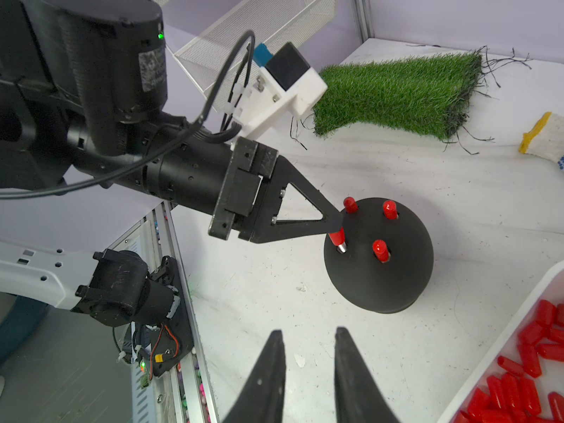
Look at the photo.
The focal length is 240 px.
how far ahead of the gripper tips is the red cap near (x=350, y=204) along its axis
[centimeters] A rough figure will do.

16

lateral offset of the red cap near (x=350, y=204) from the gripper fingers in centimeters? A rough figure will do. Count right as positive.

4

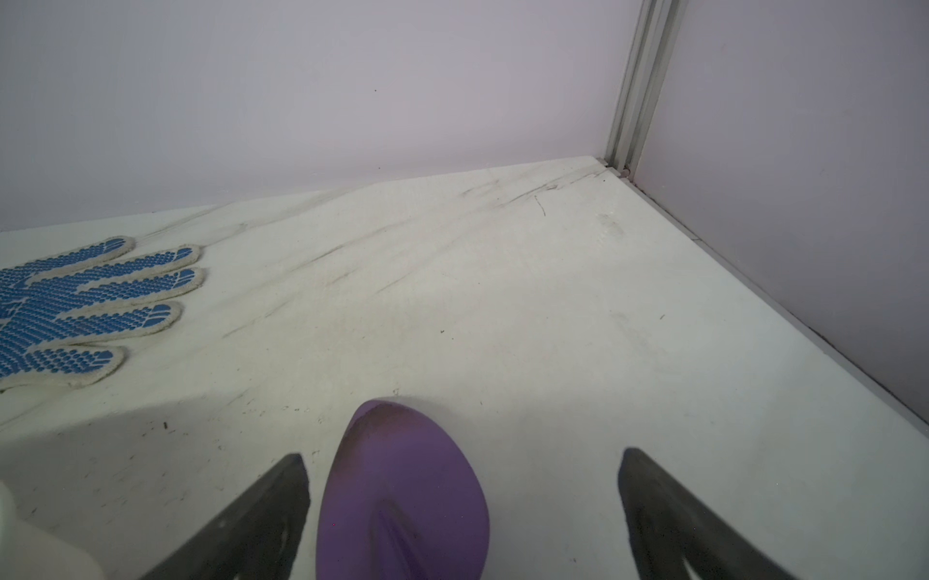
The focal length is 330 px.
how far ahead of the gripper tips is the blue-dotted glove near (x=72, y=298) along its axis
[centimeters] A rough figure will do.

15

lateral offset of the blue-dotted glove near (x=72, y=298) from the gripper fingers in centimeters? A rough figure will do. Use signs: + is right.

-29

